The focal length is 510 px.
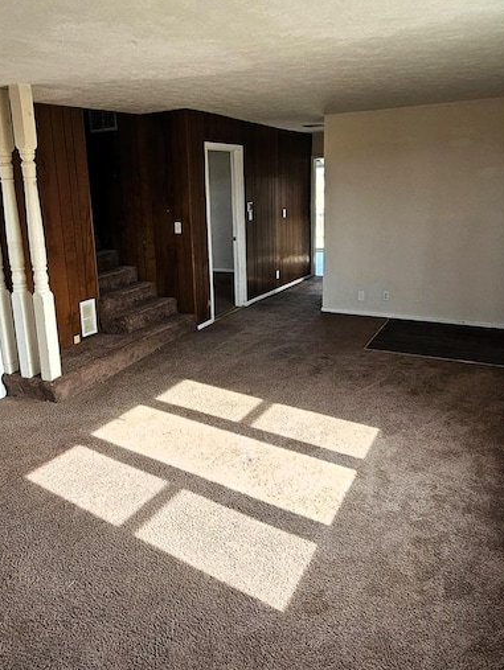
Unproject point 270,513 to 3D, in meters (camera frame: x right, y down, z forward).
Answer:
(0.09, 0.94, 2.79)

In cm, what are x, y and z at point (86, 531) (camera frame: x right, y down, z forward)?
(-86, 101, 266)

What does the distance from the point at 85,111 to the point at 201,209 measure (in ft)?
6.20

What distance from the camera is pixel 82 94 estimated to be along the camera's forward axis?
411 centimetres

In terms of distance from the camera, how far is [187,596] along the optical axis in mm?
2257

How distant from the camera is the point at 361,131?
601 centimetres

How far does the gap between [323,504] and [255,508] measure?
1.22 ft

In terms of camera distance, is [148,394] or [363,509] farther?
[148,394]

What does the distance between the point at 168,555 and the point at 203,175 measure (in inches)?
176

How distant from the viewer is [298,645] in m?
2.03

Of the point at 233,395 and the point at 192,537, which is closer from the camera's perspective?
the point at 192,537

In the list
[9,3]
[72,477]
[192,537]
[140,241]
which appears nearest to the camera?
[9,3]

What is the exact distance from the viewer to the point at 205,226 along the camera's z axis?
19.9 feet

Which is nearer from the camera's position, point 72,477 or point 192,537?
point 192,537

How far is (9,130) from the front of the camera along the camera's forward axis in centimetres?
382

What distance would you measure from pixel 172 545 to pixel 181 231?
3.97 metres

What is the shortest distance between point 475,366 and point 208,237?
3316 millimetres

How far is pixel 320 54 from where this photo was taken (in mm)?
3135

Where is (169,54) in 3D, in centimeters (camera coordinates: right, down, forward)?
(-50, -170, 296)

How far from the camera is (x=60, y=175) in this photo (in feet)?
15.0

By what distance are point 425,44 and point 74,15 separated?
79.9 inches

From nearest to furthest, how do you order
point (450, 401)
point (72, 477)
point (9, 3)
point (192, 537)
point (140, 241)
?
point (9, 3) → point (192, 537) → point (72, 477) → point (450, 401) → point (140, 241)

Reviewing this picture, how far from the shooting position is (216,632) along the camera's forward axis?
2.09 metres
